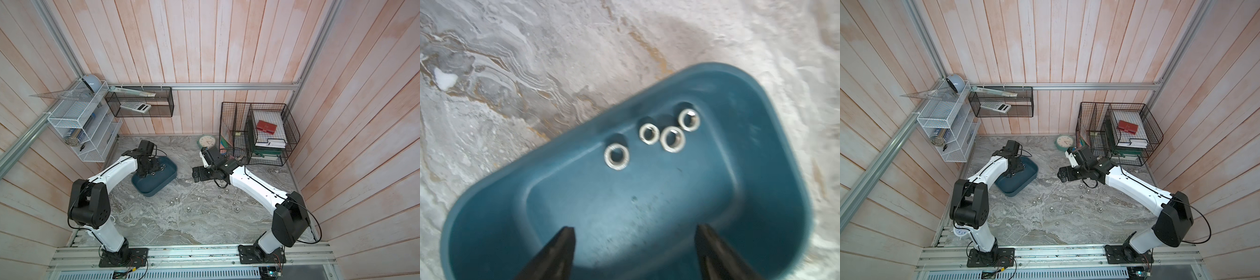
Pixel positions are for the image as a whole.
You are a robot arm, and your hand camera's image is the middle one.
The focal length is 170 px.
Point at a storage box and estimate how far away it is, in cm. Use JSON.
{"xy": [764, 163], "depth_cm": 14.5}
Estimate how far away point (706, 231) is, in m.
0.079
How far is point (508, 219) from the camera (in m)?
0.160
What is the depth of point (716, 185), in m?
0.184
